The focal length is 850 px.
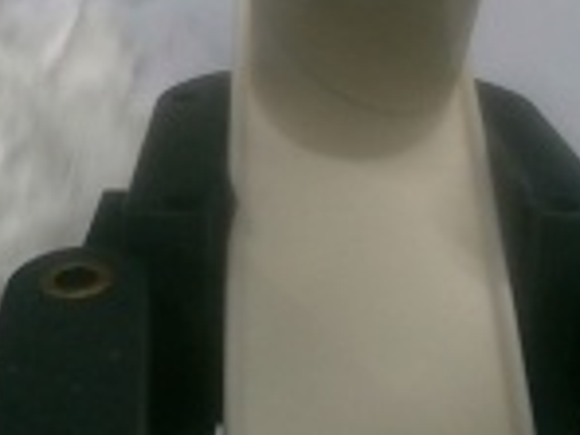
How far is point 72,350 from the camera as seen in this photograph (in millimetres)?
65

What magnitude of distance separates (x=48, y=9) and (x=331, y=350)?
0.704 feet

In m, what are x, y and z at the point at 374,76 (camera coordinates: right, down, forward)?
(0.009, -0.015, 0.090)

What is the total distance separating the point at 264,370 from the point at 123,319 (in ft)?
0.05

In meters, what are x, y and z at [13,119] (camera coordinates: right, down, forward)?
(-0.078, -0.028, 0.238)

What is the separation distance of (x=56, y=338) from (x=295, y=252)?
0.090 ft

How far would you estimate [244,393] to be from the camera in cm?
7.8

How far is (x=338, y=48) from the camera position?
0.286 feet

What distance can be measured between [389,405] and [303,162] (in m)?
0.03

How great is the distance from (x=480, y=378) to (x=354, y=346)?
11mm

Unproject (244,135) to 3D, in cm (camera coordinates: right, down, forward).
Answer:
(-0.5, -0.9, 9.4)

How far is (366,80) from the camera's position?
0.09m

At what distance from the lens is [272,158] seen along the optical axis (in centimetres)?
9.2

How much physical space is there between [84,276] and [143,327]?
0.01 meters

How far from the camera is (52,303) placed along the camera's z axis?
2.77 inches

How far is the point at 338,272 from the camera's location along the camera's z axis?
0.09m

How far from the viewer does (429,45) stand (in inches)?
3.46

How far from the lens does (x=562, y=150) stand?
91mm
